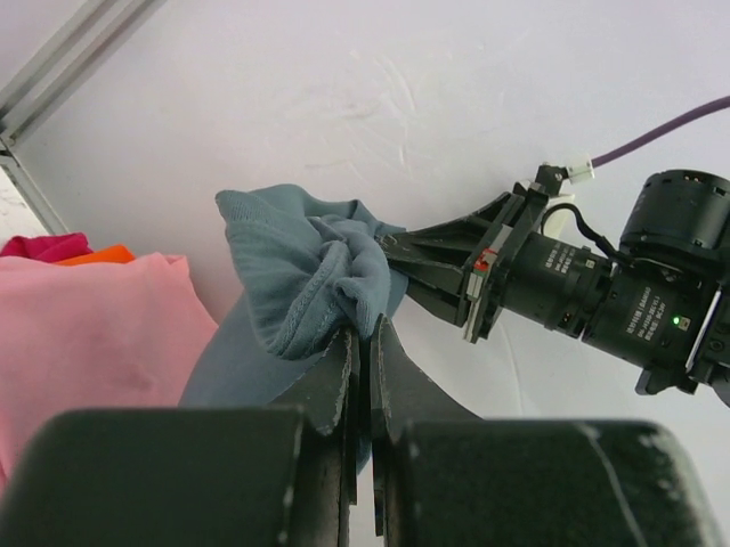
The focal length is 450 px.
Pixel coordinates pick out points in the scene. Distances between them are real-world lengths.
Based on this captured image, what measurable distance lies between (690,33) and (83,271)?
0.50 m

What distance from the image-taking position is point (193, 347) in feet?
1.16

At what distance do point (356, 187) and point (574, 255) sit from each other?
0.21 m

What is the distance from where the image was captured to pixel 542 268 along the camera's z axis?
27.3cm

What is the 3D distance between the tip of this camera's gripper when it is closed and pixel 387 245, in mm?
164

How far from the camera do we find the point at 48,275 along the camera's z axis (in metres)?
0.27

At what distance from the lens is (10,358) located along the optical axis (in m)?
0.22

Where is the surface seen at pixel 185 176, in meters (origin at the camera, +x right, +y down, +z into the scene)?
(-0.184, -0.098, 0.439)

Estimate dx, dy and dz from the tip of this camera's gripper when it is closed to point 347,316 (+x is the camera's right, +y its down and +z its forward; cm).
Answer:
(-0.6, -0.6, -1.6)

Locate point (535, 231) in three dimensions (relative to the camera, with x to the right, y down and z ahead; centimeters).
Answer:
(10.7, -2.9, 29.1)

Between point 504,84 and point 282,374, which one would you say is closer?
point 282,374

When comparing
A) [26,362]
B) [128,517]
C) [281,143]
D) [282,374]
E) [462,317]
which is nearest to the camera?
[128,517]

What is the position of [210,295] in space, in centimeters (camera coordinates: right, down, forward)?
(-16.2, 2.0, 44.9)

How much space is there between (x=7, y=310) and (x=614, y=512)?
0.959ft

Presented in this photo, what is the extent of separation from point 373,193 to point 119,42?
0.29 meters

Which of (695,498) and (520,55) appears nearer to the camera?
(695,498)

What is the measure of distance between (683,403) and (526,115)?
0.29 meters

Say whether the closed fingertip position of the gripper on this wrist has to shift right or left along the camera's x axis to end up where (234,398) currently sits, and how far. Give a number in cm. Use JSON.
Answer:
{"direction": "left", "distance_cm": 4.8}

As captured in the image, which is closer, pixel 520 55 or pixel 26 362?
pixel 26 362

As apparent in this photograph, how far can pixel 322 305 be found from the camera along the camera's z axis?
13.2 centimetres

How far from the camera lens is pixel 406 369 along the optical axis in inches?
3.92

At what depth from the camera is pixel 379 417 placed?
0.242 feet

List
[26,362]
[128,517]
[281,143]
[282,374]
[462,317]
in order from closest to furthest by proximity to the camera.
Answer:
[128,517] → [282,374] → [26,362] → [462,317] → [281,143]

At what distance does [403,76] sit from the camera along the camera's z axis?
39.6 centimetres

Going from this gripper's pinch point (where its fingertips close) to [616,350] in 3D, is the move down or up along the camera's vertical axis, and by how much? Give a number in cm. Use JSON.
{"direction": "down", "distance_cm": 2.6}

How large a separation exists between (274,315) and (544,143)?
1.090ft

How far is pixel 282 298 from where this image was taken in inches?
5.62
